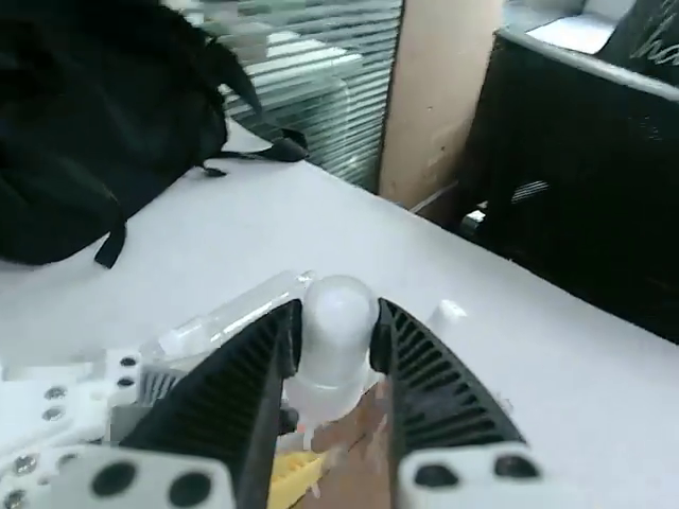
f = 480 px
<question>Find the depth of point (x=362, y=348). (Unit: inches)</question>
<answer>6 inches.</answer>
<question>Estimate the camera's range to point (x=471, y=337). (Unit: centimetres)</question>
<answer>48 centimetres.</answer>
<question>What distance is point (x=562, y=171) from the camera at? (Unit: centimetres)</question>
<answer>58 centimetres.</answer>
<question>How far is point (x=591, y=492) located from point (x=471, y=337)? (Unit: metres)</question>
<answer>0.16 metres.</answer>
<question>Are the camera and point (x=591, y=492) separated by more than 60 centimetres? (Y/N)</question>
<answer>N.</answer>
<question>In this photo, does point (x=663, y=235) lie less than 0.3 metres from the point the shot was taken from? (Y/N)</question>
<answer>N.</answer>
